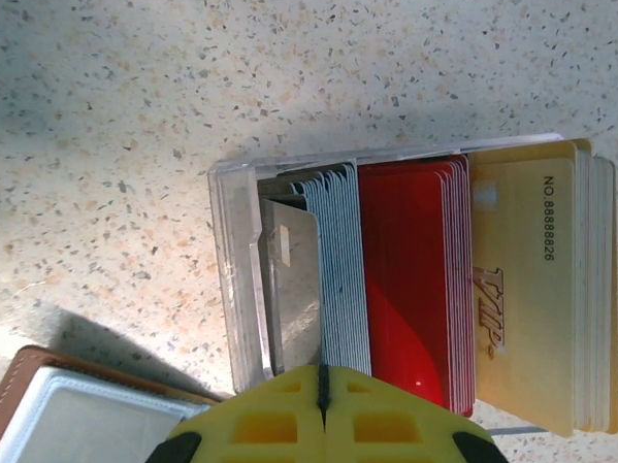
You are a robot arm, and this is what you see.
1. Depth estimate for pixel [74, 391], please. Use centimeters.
15.6 cm
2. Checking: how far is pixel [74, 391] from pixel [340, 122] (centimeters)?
15.4 cm
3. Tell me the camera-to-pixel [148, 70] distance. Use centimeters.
16.7 cm
